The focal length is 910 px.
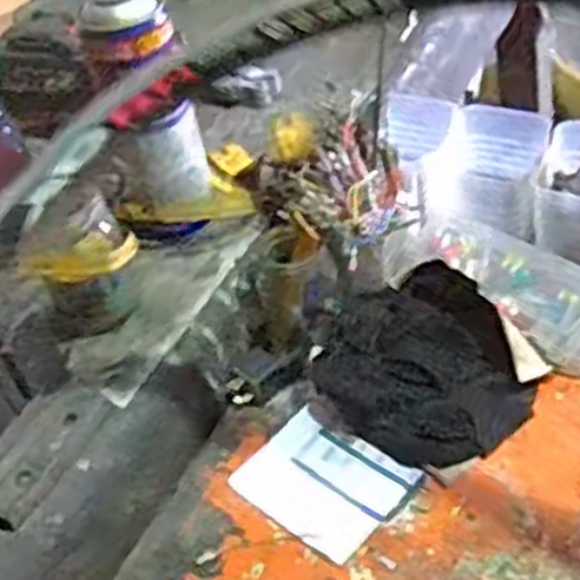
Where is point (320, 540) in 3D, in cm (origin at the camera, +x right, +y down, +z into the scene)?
(2.2, 16.3, 63.0)

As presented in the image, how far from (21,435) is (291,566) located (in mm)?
192

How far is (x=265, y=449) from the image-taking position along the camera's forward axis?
2.261 feet

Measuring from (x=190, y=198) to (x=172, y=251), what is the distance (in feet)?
0.159

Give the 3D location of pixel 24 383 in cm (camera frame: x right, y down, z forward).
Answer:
(-16.6, 5.6, 61.1)

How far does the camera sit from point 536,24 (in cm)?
127.7

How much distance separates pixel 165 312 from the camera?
2.339 ft

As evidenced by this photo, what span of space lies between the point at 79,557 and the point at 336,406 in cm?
20.3

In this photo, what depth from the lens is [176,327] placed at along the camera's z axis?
69.5 centimetres

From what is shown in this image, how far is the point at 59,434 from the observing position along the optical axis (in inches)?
24.54

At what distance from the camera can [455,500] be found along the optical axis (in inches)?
25.09

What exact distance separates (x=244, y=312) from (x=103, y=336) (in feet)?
0.357

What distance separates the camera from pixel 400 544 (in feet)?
2.031

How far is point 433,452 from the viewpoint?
663mm

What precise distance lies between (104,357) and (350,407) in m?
0.184

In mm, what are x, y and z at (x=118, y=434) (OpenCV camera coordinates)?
(-112, 93, 641)

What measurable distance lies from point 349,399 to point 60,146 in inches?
13.67

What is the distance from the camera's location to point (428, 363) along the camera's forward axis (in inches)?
27.40
